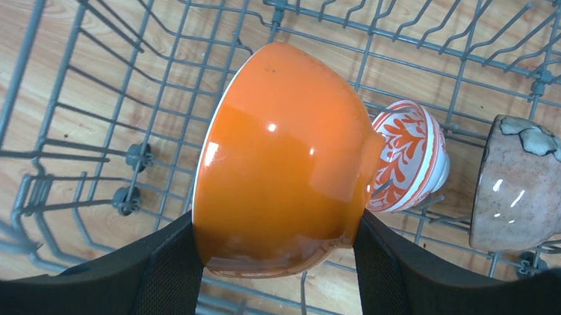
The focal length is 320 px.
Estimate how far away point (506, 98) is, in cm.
39.4
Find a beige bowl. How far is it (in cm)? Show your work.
Position in the image: (529, 176)
Opposite edges: (517, 250), (538, 124)
Span in pixels = sqrt((538 - 517)**2 + (250 - 124)**2) = 128 px
True span ~ 10.7 cm
Depth = focal length * true span / span in pixels = 320 * 10.7 / 128 = 26.8 cm
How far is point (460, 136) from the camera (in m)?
0.393
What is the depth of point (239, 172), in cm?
10.5
